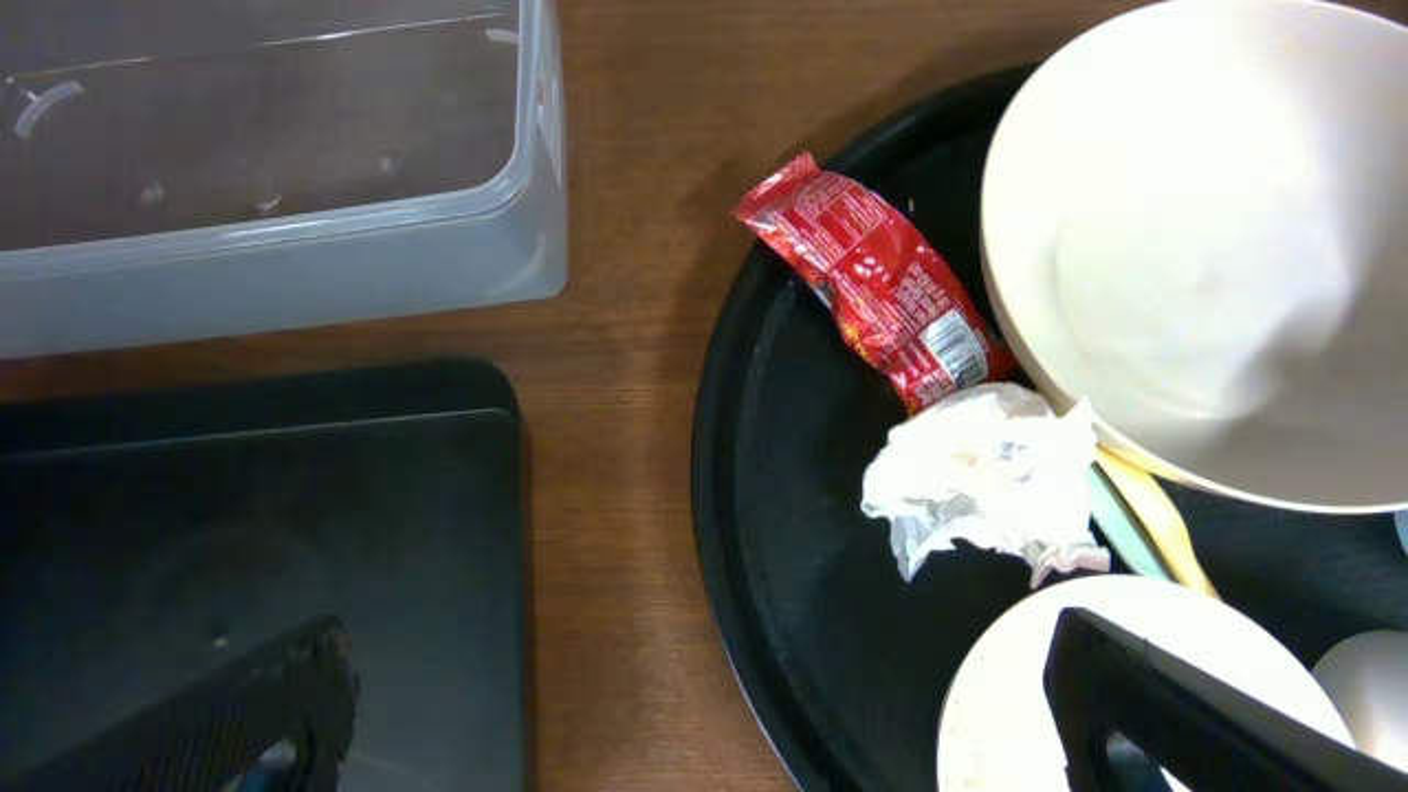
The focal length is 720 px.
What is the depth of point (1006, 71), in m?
0.318
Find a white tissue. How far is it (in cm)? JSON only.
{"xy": [975, 476], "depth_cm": 24.7}
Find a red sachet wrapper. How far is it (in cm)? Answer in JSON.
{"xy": [911, 326], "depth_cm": 27.1}
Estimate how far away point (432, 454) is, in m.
0.295
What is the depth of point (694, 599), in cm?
27.4
